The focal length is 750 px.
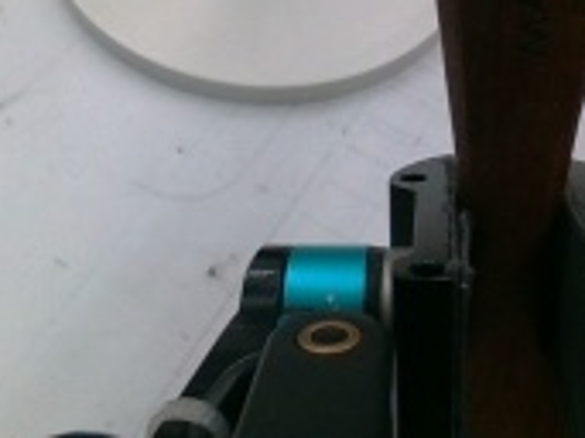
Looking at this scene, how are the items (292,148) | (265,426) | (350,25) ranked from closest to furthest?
1. (265,426)
2. (292,148)
3. (350,25)

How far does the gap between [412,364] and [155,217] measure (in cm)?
24.3

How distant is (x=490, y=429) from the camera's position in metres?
0.12

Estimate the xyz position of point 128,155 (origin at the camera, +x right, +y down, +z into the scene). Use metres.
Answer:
(-0.066, -0.027, 0.327)

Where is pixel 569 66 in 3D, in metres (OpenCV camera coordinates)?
(0.031, -0.017, 0.080)

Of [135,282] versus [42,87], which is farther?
[42,87]

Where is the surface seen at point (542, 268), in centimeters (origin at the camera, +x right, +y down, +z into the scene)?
(3.6, 0.7, 10.4)

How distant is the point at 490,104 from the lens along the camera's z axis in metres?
0.09

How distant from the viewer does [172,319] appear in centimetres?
29.4

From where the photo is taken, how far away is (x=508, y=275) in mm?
104

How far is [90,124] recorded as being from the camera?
334mm

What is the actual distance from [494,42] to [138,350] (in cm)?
23.4

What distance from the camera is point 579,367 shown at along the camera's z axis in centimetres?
8.7

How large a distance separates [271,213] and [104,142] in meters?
0.08

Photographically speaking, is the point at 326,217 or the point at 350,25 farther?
the point at 350,25

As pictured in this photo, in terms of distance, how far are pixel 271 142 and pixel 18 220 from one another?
0.10m

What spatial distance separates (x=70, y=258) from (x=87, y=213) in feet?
0.06

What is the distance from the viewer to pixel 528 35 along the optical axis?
0.254 feet

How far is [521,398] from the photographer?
0.375 ft

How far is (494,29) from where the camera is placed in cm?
7.8

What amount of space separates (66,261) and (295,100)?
11.6 centimetres

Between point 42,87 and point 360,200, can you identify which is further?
point 42,87

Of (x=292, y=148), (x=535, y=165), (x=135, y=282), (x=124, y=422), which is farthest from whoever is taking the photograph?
(x=292, y=148)
